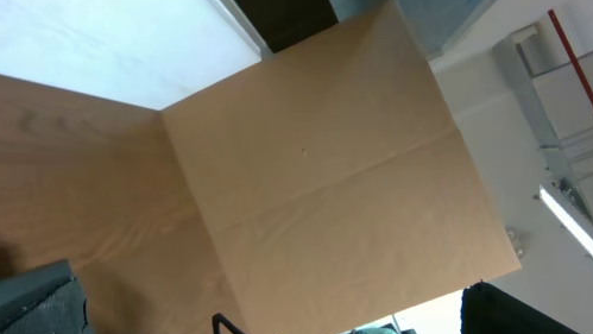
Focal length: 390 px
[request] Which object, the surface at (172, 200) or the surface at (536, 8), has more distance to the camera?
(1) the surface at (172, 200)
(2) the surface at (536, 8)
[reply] 2
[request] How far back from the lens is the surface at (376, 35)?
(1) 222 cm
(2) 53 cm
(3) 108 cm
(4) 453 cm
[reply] 3
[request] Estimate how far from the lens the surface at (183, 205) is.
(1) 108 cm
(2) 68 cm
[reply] 1
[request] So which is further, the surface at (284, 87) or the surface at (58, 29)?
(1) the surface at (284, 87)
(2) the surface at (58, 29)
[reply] 1
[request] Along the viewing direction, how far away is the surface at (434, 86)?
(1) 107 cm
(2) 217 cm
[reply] 1
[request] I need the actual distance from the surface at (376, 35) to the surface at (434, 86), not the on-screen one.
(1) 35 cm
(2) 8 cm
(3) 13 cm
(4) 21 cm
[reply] 4
